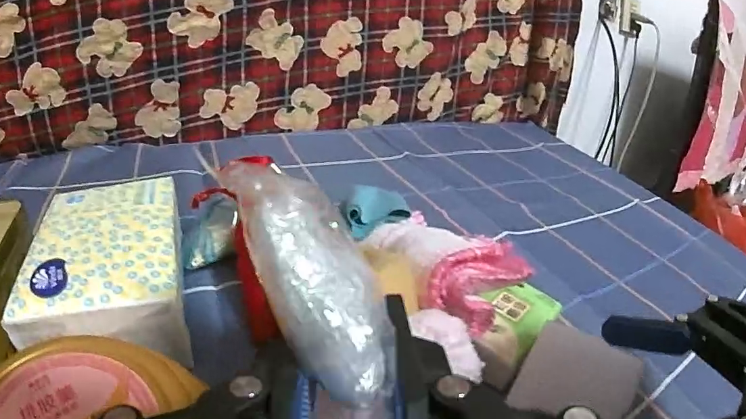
**Moving sideways at a steady speed, the patterned tissue box near <100, 270> would exit the picture slowest by heading which way, right or left?**
right

**Is a rightward sweep from the image centre the one that risks meeting the patterned tissue box near <100, 270>?**
no

